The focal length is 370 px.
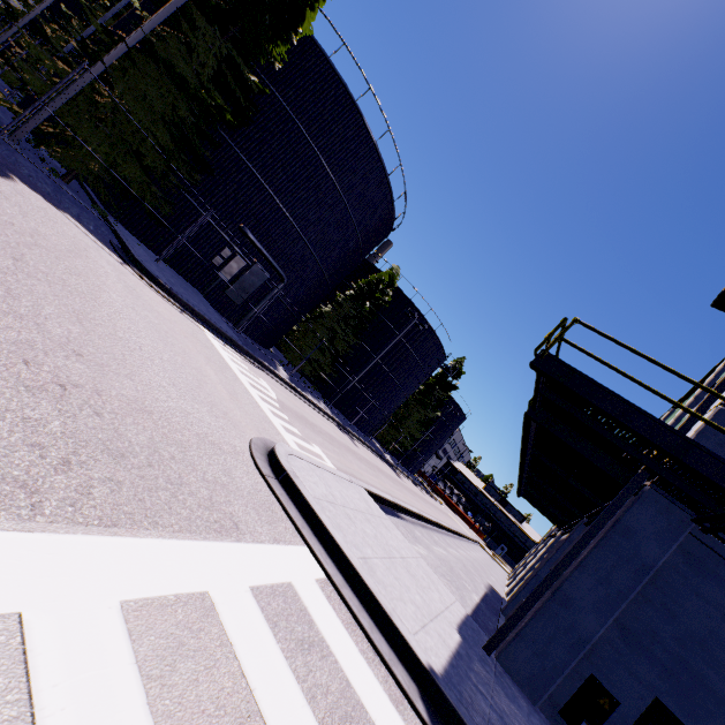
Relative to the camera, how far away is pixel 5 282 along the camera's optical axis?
441 cm

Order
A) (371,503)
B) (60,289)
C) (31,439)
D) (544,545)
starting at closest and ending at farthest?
(31,439)
(60,289)
(371,503)
(544,545)

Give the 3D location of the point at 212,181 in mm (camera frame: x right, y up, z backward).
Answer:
(-6875, 8296, -16931)

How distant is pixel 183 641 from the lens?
2.50m

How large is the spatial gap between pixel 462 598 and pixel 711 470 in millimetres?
7815

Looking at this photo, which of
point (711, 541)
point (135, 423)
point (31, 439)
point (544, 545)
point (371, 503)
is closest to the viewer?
point (31, 439)

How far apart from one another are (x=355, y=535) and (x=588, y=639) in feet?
17.0

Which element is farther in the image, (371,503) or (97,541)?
(371,503)

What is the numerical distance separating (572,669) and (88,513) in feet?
30.2

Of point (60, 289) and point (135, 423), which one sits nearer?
point (135, 423)

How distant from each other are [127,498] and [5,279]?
11.3 ft

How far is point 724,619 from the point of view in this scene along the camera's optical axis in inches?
273

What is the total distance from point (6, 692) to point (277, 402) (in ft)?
36.9

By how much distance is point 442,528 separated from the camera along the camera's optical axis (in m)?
25.1

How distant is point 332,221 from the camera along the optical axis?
2066 centimetres

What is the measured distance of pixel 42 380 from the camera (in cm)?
351

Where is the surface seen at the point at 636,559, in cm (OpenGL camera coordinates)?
(563, -404, -756)

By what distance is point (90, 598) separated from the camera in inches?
87.7

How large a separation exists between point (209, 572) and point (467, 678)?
15.1 feet

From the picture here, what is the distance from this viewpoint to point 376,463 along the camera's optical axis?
24.3 metres

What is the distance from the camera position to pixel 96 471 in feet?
10.2

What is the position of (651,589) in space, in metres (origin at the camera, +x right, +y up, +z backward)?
(5.84, -4.59, -7.44)

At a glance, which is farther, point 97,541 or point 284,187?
point 284,187
